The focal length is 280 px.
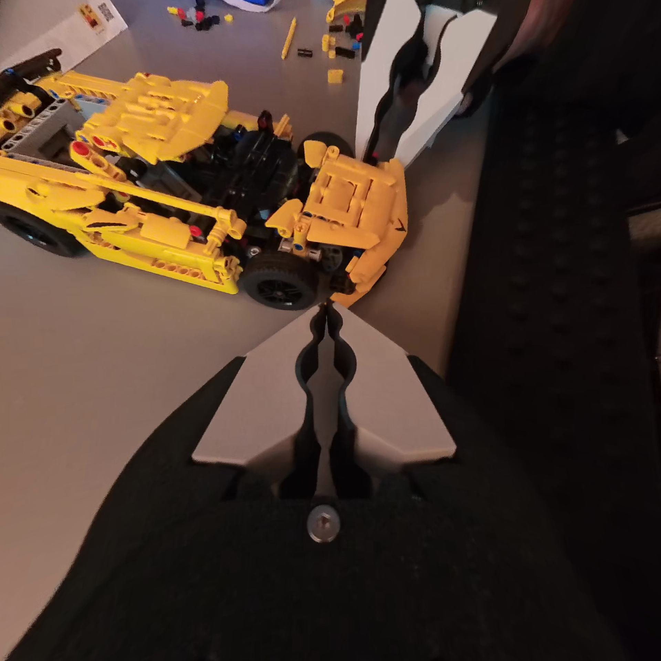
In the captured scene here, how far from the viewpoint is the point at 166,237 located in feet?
0.474

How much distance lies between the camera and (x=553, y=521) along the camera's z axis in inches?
4.68

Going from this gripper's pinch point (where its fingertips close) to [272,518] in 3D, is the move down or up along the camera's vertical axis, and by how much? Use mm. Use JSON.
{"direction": "down", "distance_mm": 49}

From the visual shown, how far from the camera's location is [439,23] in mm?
178

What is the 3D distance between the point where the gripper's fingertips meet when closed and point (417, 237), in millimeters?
100

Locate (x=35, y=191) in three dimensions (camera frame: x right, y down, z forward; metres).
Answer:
(-0.159, -0.075, 0.150)

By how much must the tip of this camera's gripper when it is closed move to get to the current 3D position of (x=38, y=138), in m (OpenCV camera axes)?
(-0.178, -0.103, 0.016)

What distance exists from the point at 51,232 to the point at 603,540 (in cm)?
32.2

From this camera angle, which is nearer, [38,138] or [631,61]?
[38,138]

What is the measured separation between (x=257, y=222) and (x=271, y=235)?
0.011 metres

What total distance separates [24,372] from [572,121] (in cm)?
43.2

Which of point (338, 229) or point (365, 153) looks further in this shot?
point (365, 153)

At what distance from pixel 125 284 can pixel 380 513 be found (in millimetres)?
208

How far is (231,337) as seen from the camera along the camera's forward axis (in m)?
0.171

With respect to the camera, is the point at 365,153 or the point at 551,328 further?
the point at 365,153

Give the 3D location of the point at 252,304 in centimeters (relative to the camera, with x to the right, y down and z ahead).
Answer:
(-5.1, -1.7, 18.1)

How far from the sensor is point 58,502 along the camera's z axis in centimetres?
13.5

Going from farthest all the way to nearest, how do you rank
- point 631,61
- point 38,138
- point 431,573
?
point 631,61 > point 38,138 > point 431,573

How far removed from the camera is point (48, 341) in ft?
0.551

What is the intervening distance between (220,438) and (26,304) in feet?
0.670

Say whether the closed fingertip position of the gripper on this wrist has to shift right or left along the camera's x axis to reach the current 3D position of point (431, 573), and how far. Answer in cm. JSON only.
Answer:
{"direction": "right", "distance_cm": 1.6}

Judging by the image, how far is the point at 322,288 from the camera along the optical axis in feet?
0.607

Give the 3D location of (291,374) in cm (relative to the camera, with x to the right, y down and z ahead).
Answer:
(-1.3, 1.4, 8.8)

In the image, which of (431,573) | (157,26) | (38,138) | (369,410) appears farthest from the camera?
(157,26)

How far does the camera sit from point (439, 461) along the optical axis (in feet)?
0.211

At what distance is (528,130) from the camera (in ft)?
0.740

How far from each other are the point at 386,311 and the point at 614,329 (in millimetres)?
126
